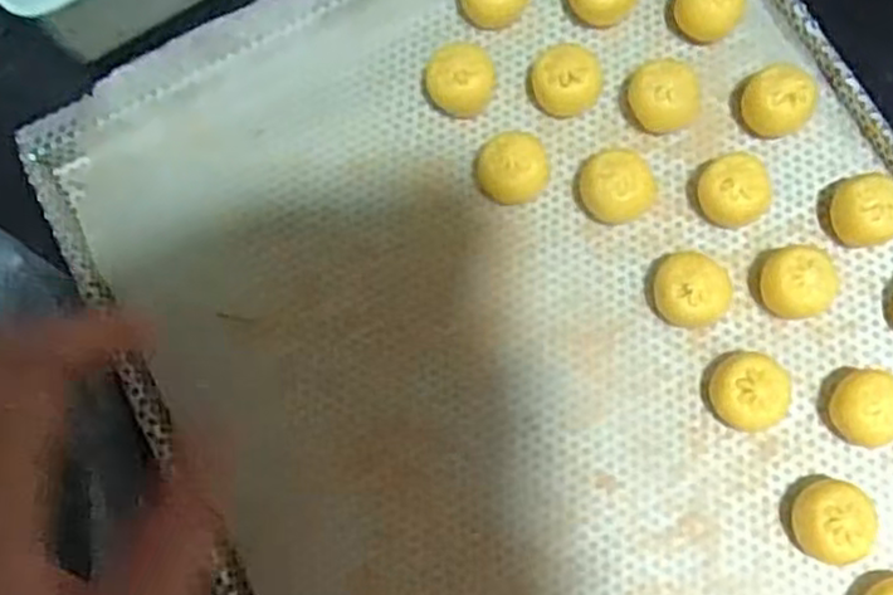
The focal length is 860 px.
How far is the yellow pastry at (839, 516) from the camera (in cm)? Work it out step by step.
Edges: (789, 521), (878, 521)
True size ~ 3.2 cm
Apparent size = 878 - 789 = 89 px
Distance = focal length * true size / apparent size = 860 * 3.2 / 89 = 30.9 cm
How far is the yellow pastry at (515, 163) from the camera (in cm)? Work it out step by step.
Edges: (473, 168), (549, 168)
True size ~ 3.0 cm
Apparent size = 549 - 473 = 76 px
Distance = focal length * true size / apparent size = 860 * 3.0 / 76 = 33.9 cm
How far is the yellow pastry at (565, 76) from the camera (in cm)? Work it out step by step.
Edges: (564, 43), (564, 118)
True size ~ 3.1 cm
Apparent size = 118 - 43 = 75 px
Distance = focal length * true size / apparent size = 860 * 3.1 / 75 = 35.5 cm
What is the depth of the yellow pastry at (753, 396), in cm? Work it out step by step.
Edges: (704, 391), (792, 391)
True size ~ 3.3 cm
Apparent size = 792 - 704 = 88 px
Distance = focal length * true size / apparent size = 860 * 3.3 / 88 = 32.2 cm
